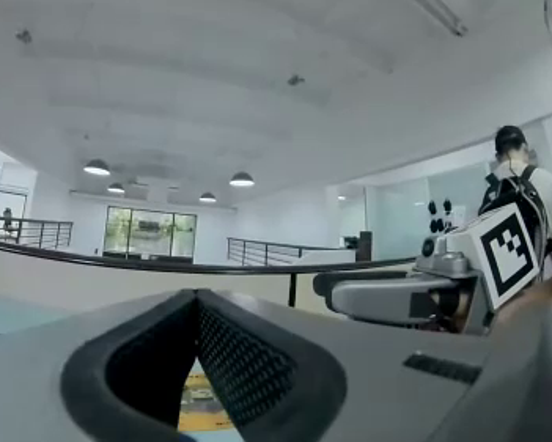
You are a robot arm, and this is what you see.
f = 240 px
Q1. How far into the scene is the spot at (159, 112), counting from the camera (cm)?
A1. approx. 391.3 cm

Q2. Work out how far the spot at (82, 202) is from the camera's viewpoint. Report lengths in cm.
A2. approx. 519.7 cm

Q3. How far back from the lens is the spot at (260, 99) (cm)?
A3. approx. 404.2 cm

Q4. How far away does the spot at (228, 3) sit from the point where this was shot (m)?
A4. approx. 1.964 m

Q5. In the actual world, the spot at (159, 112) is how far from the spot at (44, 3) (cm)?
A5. approx. 287.1 cm

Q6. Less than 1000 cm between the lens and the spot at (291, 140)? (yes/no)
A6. yes

